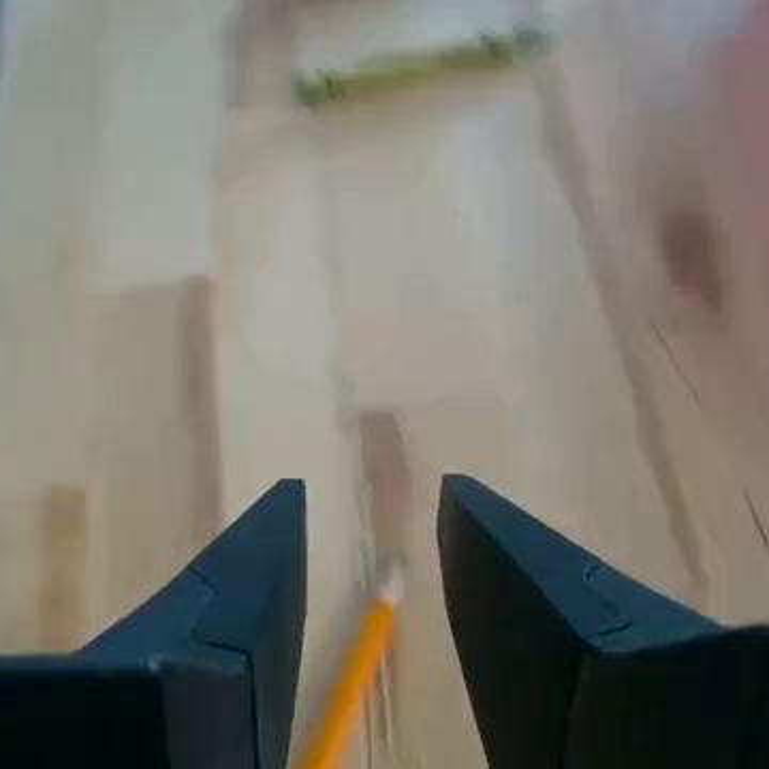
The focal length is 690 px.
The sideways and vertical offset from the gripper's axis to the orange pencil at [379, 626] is 0.4in right and 2.7in down.
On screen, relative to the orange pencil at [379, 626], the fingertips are higher.
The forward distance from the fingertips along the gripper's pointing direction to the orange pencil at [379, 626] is 2.2in.
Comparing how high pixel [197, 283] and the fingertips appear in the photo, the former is higher.
